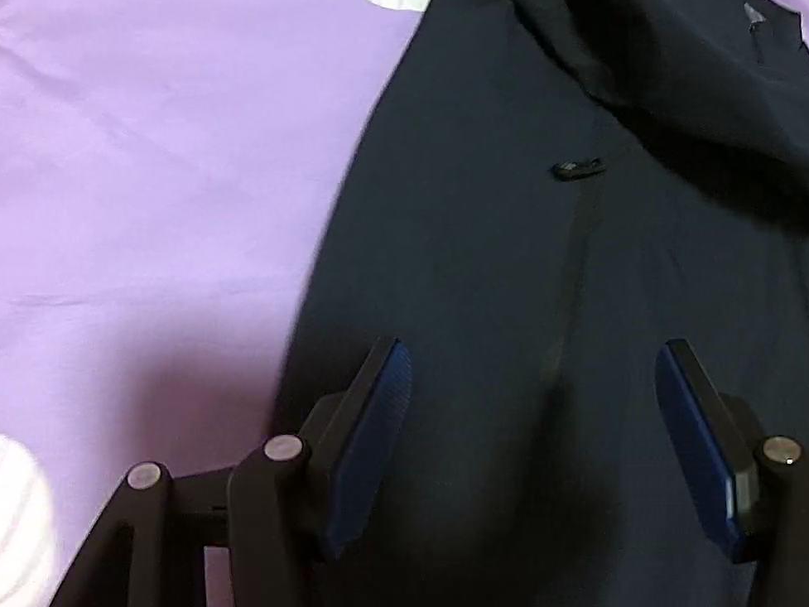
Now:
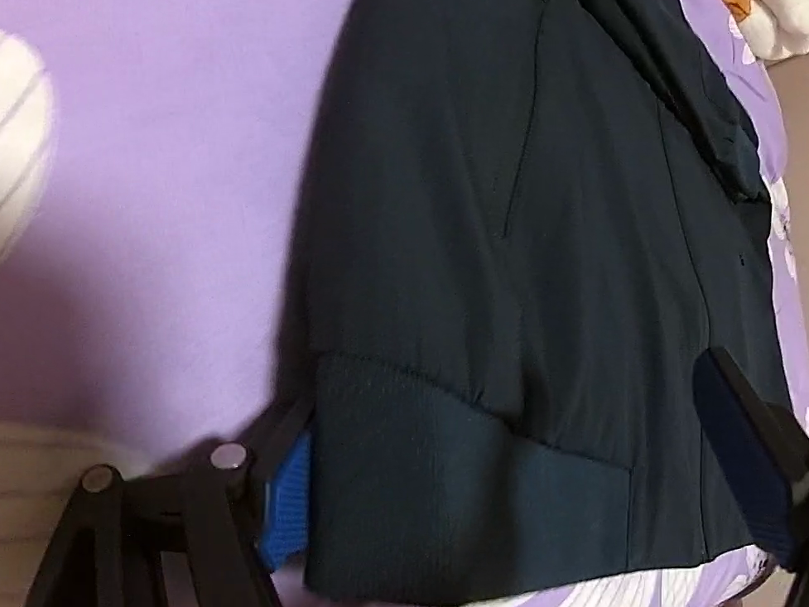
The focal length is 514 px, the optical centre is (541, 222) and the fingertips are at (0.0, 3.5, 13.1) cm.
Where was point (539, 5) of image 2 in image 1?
[588, 185]
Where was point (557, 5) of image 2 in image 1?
[616, 173]
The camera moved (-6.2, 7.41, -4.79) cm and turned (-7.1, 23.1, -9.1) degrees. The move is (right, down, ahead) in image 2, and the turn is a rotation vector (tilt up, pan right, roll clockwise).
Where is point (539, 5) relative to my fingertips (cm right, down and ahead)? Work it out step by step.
Same point in image 1: (588, 185)
Lens distortion: small
With the camera's turn undone = (588, 185) rotated by (7.1, -23.1, 9.1) degrees = (386, 107)
Shift in x = 386 - 539 = -153 px
Pixels from centre = 386 - 541 = -155 px
Depth = (focal length * move right - pixels from centre * move ahead) / shift = (514 * (-6.2) - (-155) * (-4.79)) / (-153) = (-3186.8 - 742.45) / (-153) = -3929.25 / (-153) = 25.7 cm
Right of the camera: about -0.1 cm
Down from the camera: about -11.6 cm
Offset = (right, down, depth) - fingertips = (-0.1, -11.6, 25.7) - (0.0, 3.5, 13.1) = (-0.1, -15.1, 12.6) cm
If I closed now, would that point be between the fingertips? no
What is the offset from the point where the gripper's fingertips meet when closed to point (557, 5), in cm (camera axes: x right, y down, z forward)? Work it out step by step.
Same point in image 1: (616, 173)
Lens distortion: small
With the camera's turn undone = (616, 173) rotated by (7.1, -23.1, 9.1) degrees = (418, 101)
Shift in x = 418 - 557 = -139 px
Pixels from centre = 418 - 541 = -123 px
Depth = (focal length * move right - pixels from centre * move ahead) / shift = (514 * (-6.2) - (-123) * (-4.79)) / (-139) = (-3186.8 - 589.17) / (-139) = -3775.97 / (-139) = 27.2 cm
Right of the camera: about 0.9 cm
Down from the camera: about -12.3 cm
Offset = (right, down, depth) - fingertips = (0.9, -12.3, 27.2) - (0.0, 3.5, 13.1) = (0.9, -15.8, 14.1) cm
If I closed now, would that point be between the fingertips? no
